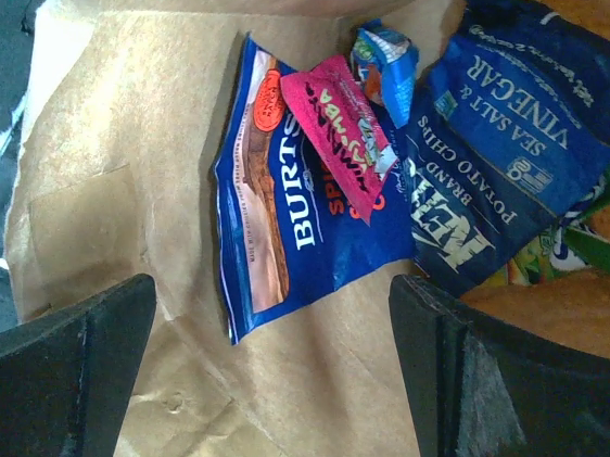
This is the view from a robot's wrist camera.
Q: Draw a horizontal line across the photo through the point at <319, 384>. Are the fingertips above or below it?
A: Above
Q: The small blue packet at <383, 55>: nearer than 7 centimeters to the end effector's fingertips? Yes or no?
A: No
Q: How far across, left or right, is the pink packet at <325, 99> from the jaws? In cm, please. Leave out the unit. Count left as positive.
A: -2.8
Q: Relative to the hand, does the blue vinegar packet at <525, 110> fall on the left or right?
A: right
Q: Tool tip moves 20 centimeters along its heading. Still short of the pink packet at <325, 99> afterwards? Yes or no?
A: No
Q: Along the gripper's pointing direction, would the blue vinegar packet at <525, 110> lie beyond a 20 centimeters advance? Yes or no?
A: No
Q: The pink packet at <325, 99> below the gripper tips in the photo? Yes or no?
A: No
